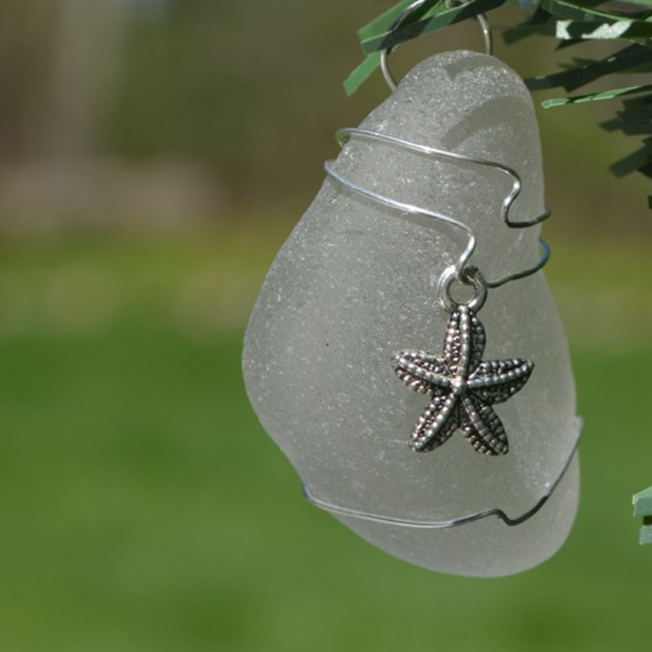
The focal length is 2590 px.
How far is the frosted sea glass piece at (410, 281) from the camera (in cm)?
25.2
